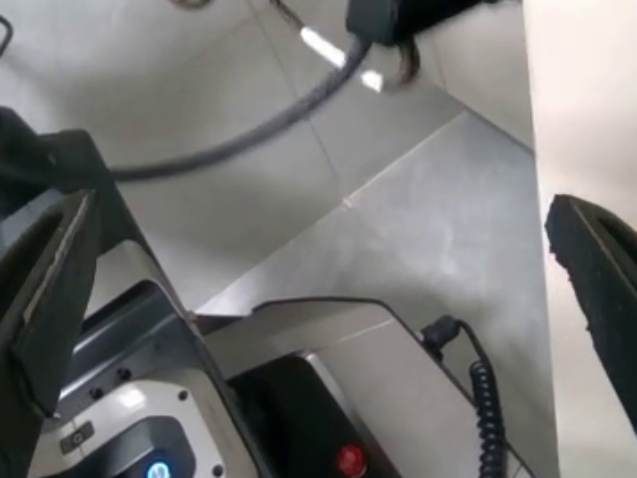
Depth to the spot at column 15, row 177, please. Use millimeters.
It's 486 mm away.

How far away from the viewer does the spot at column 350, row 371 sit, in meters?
That's 0.58 m.

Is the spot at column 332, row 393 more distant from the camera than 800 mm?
No

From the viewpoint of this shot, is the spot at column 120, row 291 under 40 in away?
Yes

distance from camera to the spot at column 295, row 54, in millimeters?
Approximately 809 mm.

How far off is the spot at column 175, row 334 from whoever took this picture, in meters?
0.42 m from the camera.

